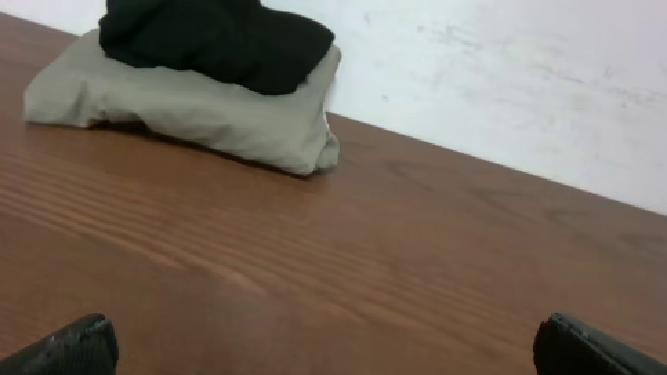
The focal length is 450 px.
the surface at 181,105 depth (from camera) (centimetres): 41
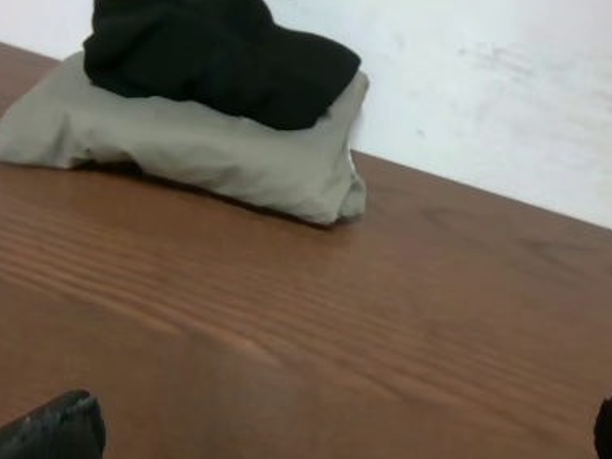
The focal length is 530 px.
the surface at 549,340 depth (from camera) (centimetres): 40
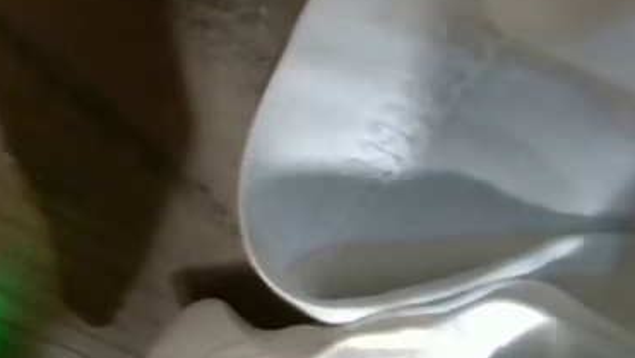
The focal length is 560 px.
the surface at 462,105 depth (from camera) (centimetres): 6
